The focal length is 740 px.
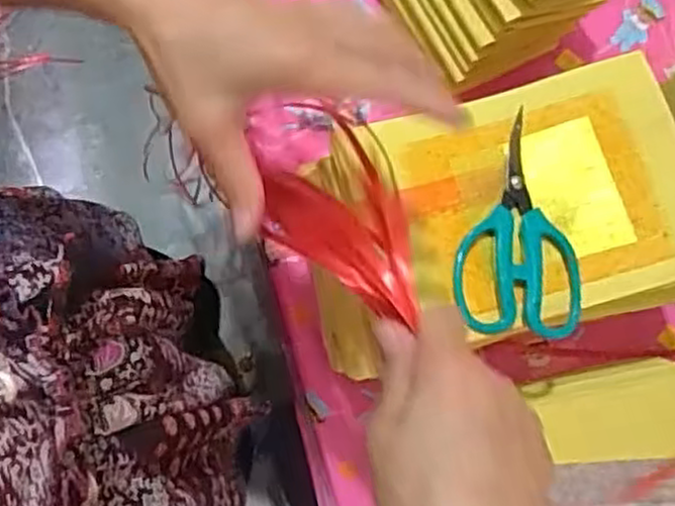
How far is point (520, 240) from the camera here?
51.3 centimetres

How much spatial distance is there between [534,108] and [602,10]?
208 mm

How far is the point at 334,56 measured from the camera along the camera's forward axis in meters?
0.33

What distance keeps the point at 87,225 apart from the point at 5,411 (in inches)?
14.08

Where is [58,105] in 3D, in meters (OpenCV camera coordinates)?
(-0.536, -0.283, 1.359)

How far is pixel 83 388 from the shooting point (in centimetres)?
40.4

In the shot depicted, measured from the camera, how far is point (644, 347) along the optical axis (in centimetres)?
63.9

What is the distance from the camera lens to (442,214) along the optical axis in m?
0.51

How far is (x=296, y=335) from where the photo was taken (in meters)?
0.62

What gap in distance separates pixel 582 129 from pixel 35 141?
3.660 ft

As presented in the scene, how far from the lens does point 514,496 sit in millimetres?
286

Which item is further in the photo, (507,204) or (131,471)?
(507,204)

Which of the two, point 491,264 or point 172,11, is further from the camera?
point 491,264

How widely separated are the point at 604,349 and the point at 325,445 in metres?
0.24

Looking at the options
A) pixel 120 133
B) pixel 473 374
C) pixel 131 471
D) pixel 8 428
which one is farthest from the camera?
pixel 120 133

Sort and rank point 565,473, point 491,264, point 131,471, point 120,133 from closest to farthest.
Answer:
point 131,471, point 491,264, point 565,473, point 120,133

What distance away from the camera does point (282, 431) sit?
1.17m

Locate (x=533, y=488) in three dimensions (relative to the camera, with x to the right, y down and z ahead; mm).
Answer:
(71, 87, 292)

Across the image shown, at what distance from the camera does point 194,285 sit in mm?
661

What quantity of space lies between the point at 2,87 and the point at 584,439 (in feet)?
4.04

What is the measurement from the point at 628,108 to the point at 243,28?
32.0cm

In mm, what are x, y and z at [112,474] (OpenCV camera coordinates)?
(-124, 121, 406)

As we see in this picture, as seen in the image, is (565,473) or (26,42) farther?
(26,42)
